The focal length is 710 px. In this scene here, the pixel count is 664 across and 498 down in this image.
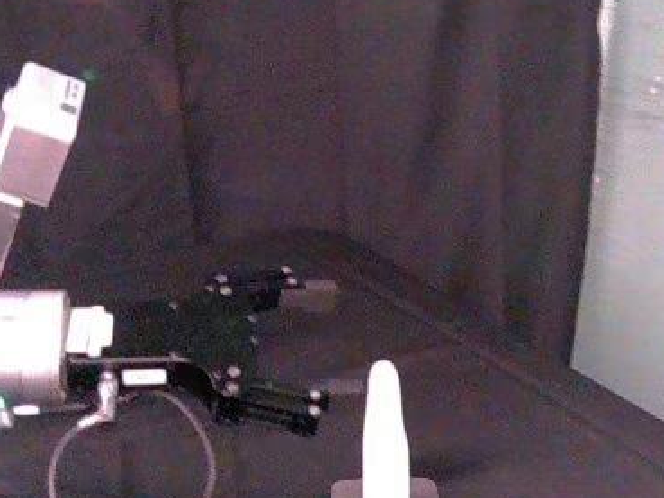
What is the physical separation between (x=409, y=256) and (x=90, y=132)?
43.1 centimetres

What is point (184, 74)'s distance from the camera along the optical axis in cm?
79.4

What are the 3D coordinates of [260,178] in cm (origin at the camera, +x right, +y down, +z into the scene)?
(-8.9, -8.7, 87.8)

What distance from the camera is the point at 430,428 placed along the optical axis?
0.507m

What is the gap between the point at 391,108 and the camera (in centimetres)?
87.7

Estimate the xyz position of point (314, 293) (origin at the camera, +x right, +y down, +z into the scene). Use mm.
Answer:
(-11, 27, 434)

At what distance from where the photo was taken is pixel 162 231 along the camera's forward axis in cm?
85.7

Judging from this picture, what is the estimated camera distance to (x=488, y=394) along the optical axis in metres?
0.550

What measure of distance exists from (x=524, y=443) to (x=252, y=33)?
0.541 metres

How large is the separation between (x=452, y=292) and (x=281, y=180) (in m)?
0.284

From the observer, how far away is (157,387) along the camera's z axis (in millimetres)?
379

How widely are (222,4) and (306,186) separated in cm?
24.3

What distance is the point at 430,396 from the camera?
1.795 ft

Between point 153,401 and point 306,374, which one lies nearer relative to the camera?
point 153,401

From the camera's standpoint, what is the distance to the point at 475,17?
84.1 cm

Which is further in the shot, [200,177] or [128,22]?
[200,177]

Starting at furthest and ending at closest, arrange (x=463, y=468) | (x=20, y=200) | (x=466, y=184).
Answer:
(x=466, y=184)
(x=463, y=468)
(x=20, y=200)

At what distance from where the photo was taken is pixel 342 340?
63.4 centimetres

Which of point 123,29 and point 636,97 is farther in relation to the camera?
point 636,97

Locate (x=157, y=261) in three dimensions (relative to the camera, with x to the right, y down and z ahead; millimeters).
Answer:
(-204, 15, 831)

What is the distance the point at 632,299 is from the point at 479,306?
0.196m

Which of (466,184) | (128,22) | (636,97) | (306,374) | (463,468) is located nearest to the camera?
(463,468)

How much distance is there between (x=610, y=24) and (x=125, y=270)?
0.644 m
